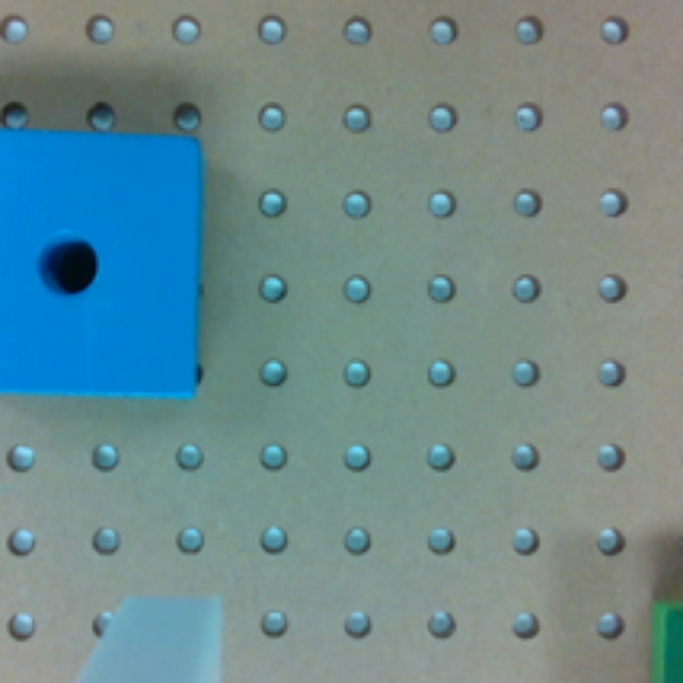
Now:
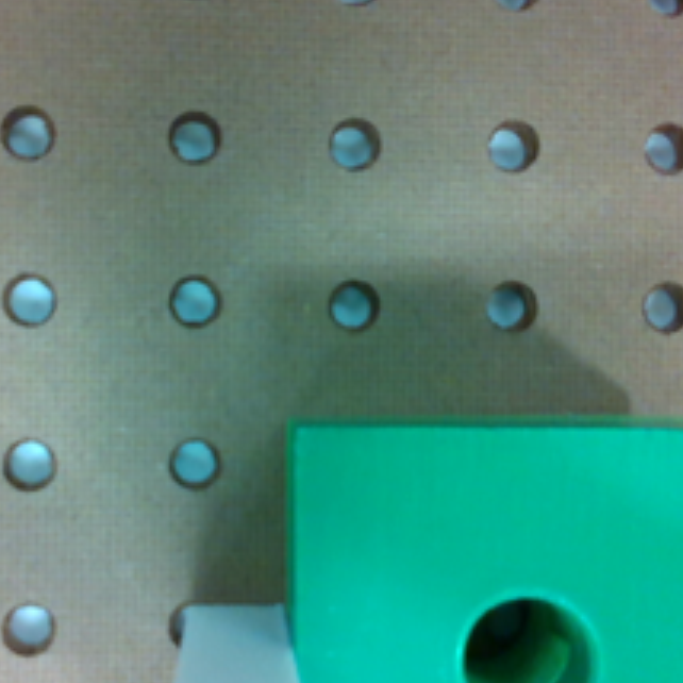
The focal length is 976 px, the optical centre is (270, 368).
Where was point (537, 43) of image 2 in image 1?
out of view
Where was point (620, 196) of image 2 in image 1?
out of view
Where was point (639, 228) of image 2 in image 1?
out of view
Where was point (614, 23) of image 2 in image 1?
out of view
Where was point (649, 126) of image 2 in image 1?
out of view
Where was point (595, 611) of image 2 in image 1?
on the gripper
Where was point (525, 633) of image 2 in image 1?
on the gripper
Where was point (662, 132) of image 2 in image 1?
out of view
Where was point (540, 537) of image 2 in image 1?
on the gripper
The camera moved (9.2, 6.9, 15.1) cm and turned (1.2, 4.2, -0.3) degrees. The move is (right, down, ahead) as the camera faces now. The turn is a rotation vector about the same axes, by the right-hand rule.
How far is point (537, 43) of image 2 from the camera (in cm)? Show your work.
In image 1: out of view, so can't triangulate
Estimated depth ≈ 15.2 cm
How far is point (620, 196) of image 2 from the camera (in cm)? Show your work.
In image 1: out of view, so can't triangulate
Estimated depth ≈ 15.3 cm
